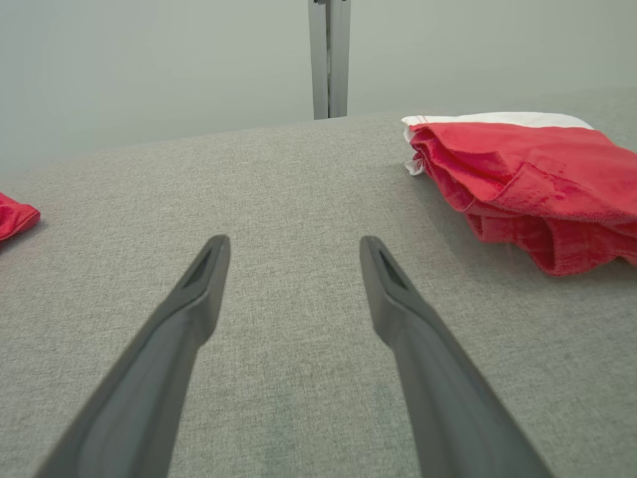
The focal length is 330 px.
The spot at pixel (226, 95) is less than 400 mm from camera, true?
no
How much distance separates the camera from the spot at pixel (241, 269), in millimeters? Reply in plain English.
As far as I can tell, the spot at pixel (241, 269) is 208 mm from the camera.
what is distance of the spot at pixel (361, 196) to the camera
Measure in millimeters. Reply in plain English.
From where the picture was taken, the spot at pixel (361, 196) is about 261 mm away.
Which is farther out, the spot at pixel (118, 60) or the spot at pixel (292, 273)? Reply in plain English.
Of the pair the spot at pixel (118, 60) and the spot at pixel (292, 273), the one farther out is the spot at pixel (118, 60).
